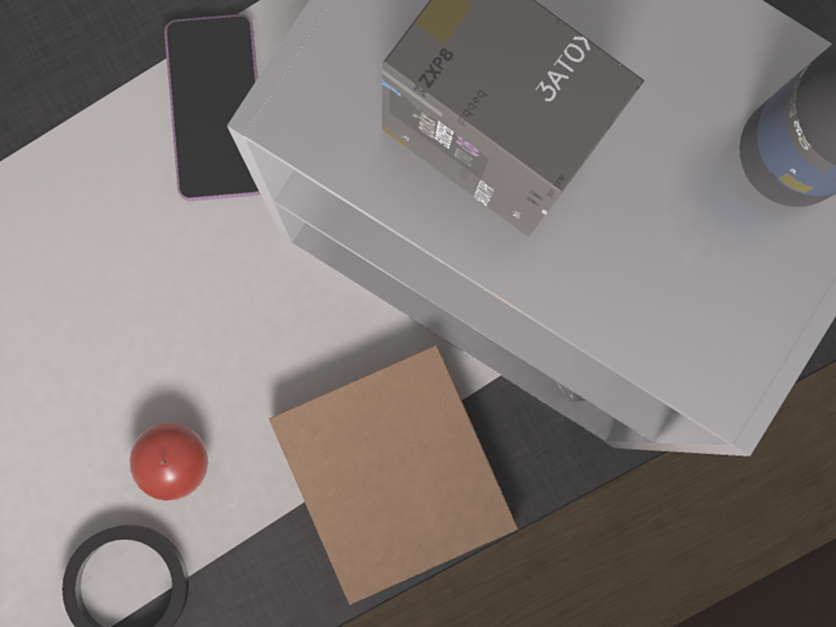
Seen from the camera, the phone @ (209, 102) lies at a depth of 1.32 metres.
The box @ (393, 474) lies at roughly 1.27 metres from the camera.
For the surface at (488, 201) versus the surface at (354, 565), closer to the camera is the surface at (488, 201).
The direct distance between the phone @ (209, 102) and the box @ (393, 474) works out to 0.34 metres.
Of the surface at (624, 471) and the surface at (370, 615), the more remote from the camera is the surface at (370, 615).
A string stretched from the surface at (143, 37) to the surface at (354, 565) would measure 0.46 metres.
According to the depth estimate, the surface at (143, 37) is 1.33 metres from the camera.
